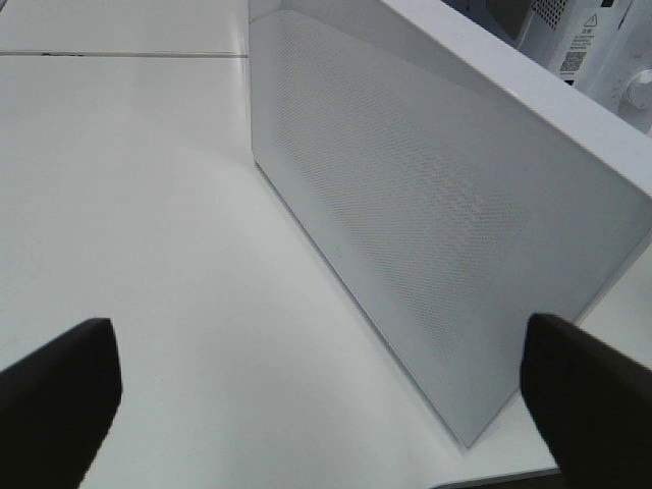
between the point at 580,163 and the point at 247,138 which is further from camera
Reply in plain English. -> Depth comparison of the point at 580,163 and the point at 247,138: the farther is the point at 247,138.
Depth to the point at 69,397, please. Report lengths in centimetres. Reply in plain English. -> In camera coordinates, the point at 69,397 has a depth of 9.8cm.
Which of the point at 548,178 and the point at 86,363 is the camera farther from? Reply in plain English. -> Comparing the point at 548,178 with the point at 86,363, the object at greater depth is the point at 548,178.
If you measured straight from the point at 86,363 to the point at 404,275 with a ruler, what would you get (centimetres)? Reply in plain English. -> From the point at 86,363 to the point at 404,275 it is 26.0cm.
